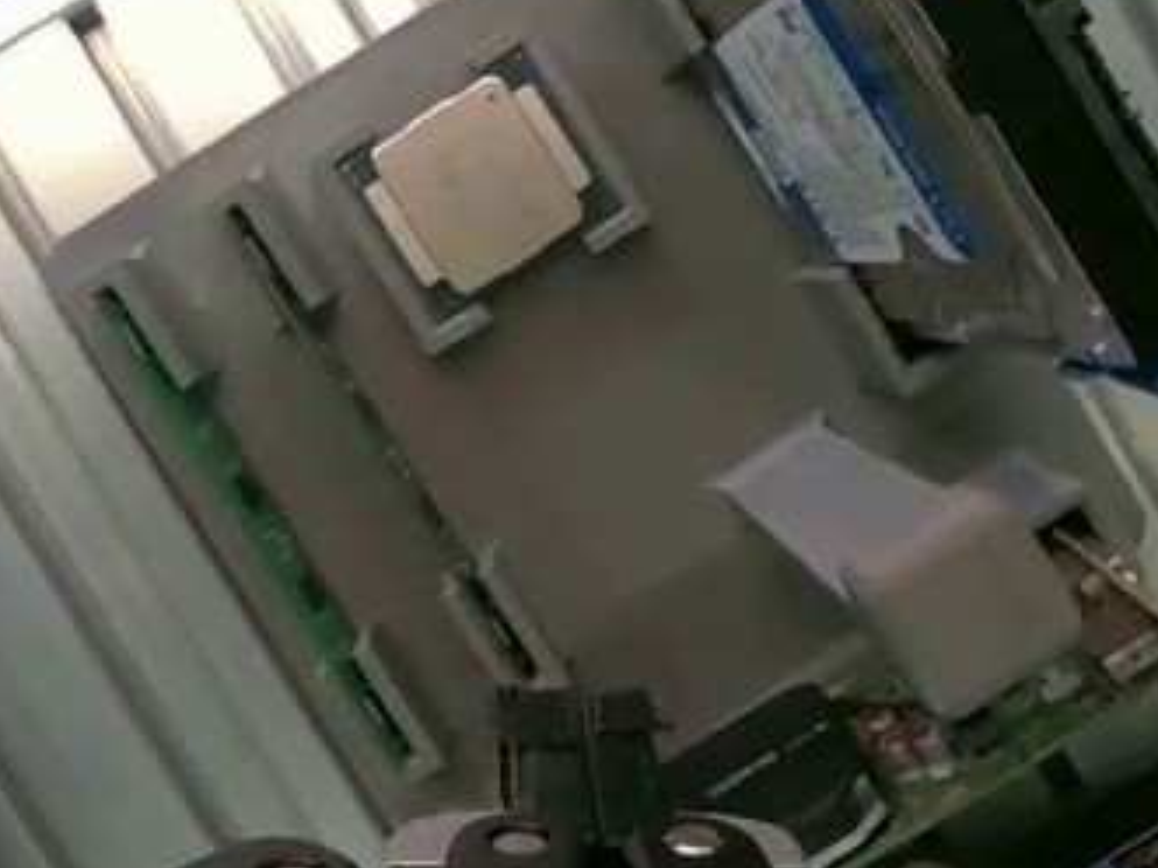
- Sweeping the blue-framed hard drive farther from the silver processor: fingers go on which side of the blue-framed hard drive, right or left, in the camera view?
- left
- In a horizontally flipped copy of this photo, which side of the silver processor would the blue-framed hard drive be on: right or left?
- left
